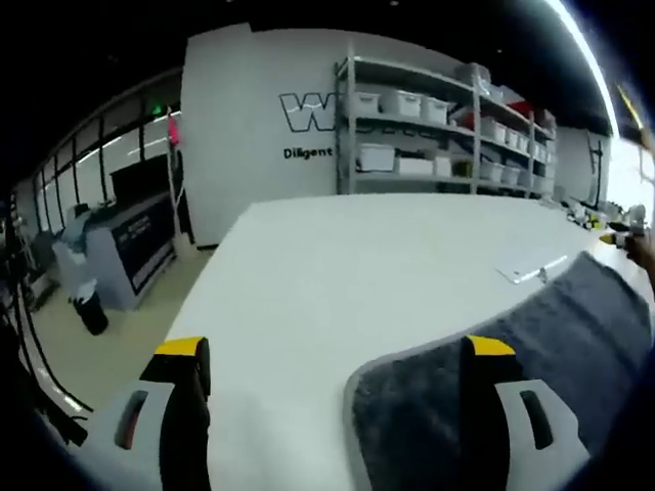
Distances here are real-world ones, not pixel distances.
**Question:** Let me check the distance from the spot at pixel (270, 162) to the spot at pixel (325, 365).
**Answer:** Best guess: 2288 millimetres.

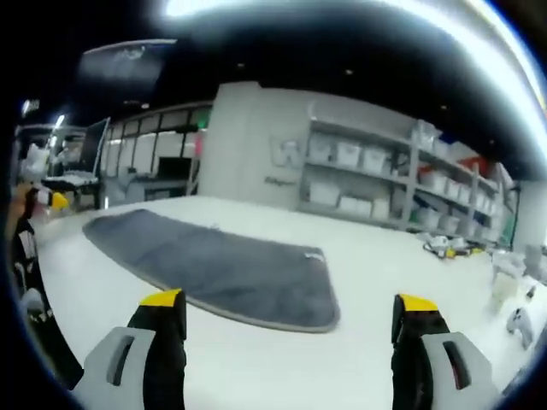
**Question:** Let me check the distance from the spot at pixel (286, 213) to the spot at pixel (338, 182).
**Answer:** Best guess: 1919 millimetres.

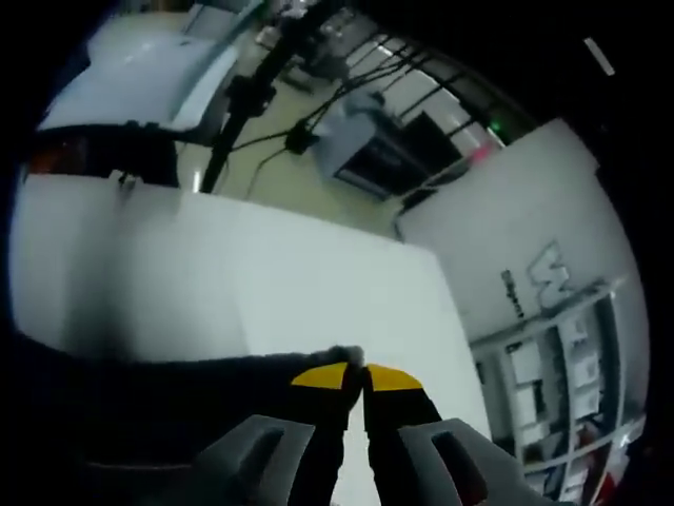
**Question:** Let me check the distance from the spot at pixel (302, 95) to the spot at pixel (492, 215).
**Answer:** Best guess: 3181 millimetres.

